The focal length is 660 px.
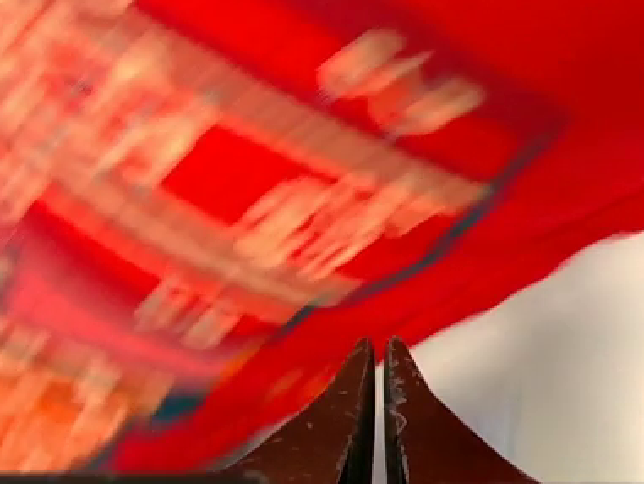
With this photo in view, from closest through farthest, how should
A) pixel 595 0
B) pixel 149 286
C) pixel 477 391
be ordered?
pixel 595 0
pixel 149 286
pixel 477 391

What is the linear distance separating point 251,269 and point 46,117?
73 millimetres

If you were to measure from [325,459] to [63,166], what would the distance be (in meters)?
0.153

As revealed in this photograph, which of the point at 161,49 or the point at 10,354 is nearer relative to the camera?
the point at 161,49

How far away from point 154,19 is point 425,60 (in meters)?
0.069

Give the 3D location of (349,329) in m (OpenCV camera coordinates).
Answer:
(0.010, 0.031, 0.239)

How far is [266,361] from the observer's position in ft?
0.820

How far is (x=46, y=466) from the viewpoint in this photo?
0.979ft

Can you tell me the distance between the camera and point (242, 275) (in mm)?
215

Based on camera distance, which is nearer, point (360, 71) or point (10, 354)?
point (360, 71)

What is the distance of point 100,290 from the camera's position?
23.0cm

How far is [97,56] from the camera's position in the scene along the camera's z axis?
7.28 inches

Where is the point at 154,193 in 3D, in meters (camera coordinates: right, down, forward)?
(-0.049, -0.014, 0.201)

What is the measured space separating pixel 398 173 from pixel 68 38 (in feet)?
0.314

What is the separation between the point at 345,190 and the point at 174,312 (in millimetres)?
78

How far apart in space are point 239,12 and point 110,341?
133 mm

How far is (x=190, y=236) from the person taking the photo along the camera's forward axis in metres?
0.207

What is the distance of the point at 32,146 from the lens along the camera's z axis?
205 millimetres

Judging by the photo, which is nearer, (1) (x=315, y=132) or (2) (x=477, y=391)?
(1) (x=315, y=132)

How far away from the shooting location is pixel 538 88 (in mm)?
172

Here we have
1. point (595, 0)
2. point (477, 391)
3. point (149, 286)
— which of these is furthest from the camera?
point (477, 391)

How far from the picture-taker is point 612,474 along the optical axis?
0.914 ft

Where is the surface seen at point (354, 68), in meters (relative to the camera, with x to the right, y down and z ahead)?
(0.008, -0.044, 0.170)
